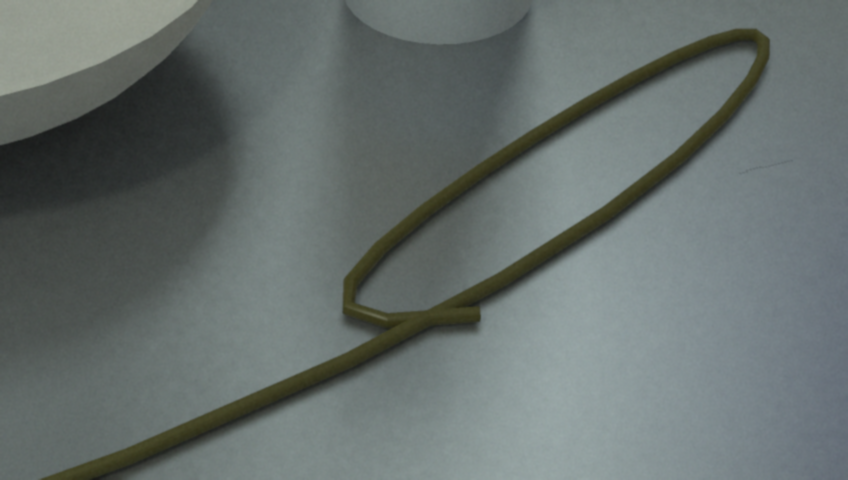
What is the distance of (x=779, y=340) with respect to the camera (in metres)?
0.384

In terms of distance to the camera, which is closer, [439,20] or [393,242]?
[393,242]

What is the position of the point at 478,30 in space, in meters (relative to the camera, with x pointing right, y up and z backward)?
(0.016, 0.063, -0.473)

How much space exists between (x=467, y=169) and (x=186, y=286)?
86 millimetres

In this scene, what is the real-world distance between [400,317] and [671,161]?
0.096 m

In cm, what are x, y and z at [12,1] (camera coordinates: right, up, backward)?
(-12.5, 7.2, -47.7)

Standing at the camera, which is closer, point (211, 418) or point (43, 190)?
point (211, 418)

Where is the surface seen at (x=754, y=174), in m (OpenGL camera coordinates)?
(0.091, 0.018, -0.431)

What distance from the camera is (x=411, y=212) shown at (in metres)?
0.411

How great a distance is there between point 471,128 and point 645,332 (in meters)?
0.090

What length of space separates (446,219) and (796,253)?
91mm

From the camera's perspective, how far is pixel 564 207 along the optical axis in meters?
0.419

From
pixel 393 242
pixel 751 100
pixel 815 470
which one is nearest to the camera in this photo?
pixel 815 470

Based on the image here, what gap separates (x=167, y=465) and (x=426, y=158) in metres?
0.125

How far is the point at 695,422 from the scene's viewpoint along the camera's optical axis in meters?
0.363

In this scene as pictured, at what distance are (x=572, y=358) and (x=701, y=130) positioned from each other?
95 millimetres

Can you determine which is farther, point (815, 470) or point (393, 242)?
point (393, 242)

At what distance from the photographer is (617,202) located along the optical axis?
1.362ft

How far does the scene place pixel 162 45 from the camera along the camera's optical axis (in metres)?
0.403

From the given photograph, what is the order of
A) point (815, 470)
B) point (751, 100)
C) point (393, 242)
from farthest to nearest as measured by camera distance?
point (751, 100), point (393, 242), point (815, 470)

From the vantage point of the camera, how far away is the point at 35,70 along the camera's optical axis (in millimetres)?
451

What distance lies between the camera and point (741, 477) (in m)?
0.351

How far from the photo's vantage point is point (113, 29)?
0.465 metres
